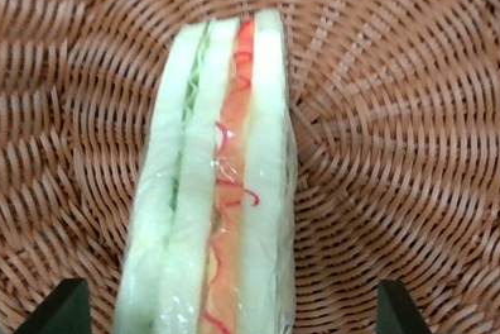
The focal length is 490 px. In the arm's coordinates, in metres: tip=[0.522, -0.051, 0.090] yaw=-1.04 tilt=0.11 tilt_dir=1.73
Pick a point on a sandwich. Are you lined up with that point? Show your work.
Sandwich: at (208, 237)
Where the gripper would land: (237, 287)
Error right in the image ≈ -0.007 m
Error up in the image ≈ 0.020 m
Image right, in the arm's axes = (cos(yaw), sin(yaw)) = (cos(-1.04), sin(-1.04)) = (0.506, -0.862)
Image up, in the arm's axes = (-sin(yaw), cos(yaw)) = (0.862, 0.506)
Move = error right × image right + error up × image up = -0.007 × (0.506, -0.862) + 0.020 × (0.862, 0.506) = (0.014, 0.016) m
Target = tip + move = (0.522, -0.051) + (0.014, 0.016) = (0.536, -0.035) m
Length of the move = √(0.014² + 0.016²) = 0.021 m
Lined up (within 0.02 m)? 0.021 ≥ 0.02, so no
